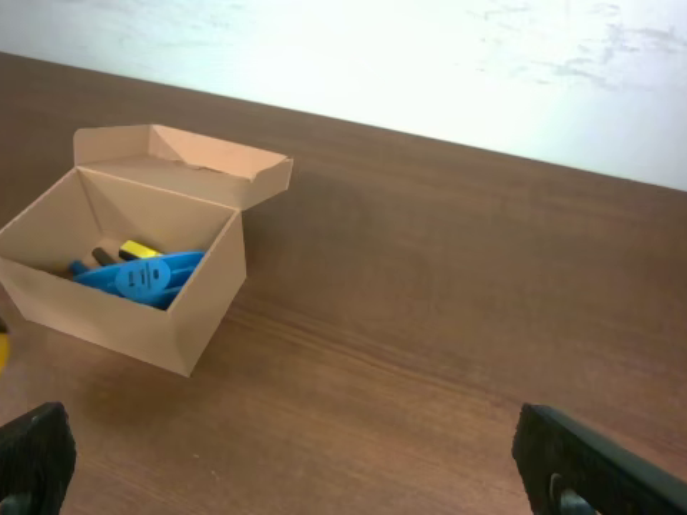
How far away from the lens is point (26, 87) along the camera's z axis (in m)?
0.749

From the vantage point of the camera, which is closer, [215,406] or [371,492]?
[371,492]

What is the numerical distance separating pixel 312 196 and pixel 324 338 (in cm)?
22.1

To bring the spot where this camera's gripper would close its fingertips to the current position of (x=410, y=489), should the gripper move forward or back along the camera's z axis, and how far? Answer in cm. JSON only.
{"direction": "forward", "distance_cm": 28.5}

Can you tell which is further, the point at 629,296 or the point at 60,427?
the point at 629,296

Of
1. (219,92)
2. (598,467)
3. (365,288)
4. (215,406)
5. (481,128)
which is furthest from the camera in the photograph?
(219,92)

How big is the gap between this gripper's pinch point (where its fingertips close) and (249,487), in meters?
0.317

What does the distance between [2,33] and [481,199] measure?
0.912 m

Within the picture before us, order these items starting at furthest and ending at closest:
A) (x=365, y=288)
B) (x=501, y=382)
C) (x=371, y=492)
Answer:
(x=365, y=288) > (x=501, y=382) > (x=371, y=492)

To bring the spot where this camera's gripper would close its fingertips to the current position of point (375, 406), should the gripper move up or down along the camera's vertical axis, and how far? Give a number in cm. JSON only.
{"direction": "down", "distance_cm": 10.0}

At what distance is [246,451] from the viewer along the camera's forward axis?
0.384 m

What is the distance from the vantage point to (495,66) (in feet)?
2.106

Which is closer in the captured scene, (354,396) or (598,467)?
(598,467)

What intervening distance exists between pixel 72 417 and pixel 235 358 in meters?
0.151

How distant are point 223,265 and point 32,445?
1.212ft

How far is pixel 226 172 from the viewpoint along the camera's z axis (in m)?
0.564

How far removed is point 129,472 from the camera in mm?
361

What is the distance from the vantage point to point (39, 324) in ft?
1.449

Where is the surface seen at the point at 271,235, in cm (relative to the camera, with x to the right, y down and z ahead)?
(-8.9, -2.7, 56.0)

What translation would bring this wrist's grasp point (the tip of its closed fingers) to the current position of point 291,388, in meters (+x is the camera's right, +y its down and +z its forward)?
(-0.039, 0.087, 0.333)

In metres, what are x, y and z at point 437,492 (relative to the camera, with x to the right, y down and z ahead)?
(0.074, 0.189, 0.381)

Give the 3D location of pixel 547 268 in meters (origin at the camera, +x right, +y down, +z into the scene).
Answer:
(0.235, 0.013, 0.565)

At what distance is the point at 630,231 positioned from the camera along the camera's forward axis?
62.5cm

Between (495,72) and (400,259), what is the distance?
0.997ft

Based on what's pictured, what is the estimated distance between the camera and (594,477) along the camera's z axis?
0.075 metres

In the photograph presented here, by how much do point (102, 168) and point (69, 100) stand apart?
1.238ft

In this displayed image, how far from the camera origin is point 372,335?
47.7cm
